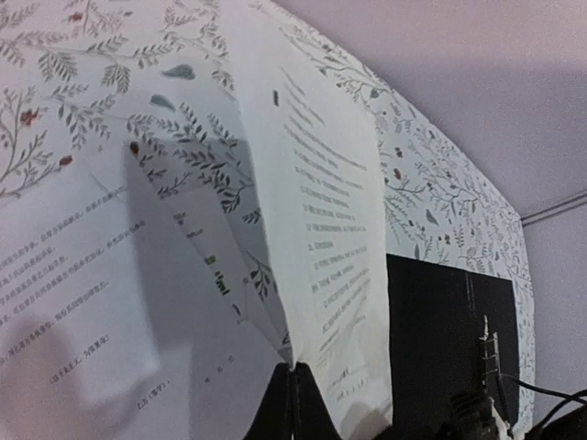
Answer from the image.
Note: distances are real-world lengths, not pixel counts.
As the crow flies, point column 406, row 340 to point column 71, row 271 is 30.2 cm.
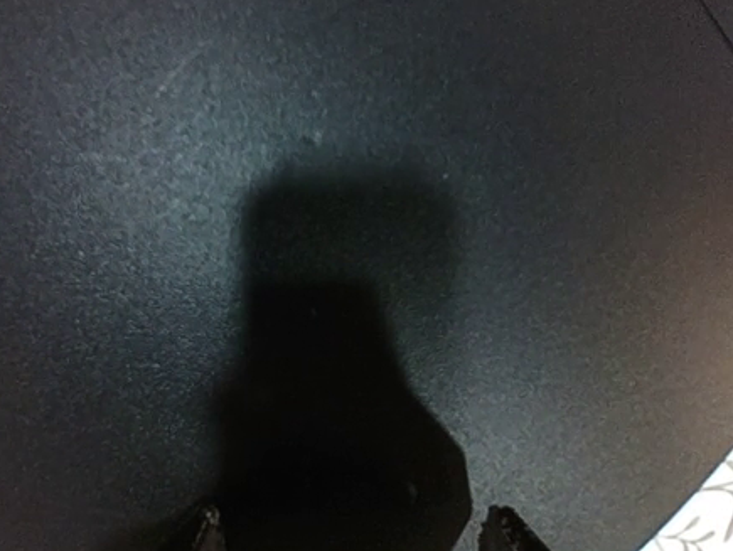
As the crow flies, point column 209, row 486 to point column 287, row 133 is 6.4 cm.
